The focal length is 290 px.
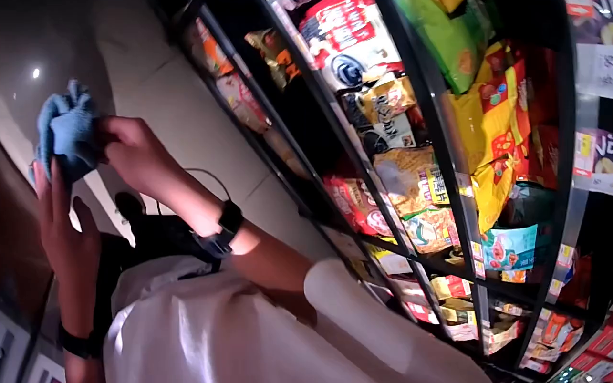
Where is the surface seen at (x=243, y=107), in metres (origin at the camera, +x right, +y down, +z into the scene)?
(-0.262, -0.341, 1.146)

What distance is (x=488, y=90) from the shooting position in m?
0.481

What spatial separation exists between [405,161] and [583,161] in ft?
1.643

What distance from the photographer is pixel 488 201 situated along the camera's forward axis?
0.676 metres

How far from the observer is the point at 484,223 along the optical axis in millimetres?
728

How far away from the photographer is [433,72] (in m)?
0.468

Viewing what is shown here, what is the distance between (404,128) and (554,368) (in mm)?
1594

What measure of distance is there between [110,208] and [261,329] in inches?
45.03

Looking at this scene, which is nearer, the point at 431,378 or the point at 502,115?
the point at 431,378

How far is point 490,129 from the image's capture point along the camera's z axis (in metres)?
0.540

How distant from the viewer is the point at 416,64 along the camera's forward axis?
0.472m

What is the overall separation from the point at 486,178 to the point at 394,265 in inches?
38.84

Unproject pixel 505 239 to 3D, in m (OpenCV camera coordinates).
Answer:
(0.593, 0.139, 0.728)

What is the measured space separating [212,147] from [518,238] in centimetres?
117.5

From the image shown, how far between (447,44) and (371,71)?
224mm

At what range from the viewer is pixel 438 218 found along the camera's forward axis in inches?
37.03

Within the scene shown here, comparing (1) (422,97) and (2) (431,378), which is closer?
(2) (431,378)

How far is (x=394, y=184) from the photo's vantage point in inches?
33.80

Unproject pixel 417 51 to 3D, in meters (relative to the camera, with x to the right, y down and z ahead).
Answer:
(0.190, -0.256, 0.457)

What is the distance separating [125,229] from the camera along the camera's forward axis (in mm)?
1026
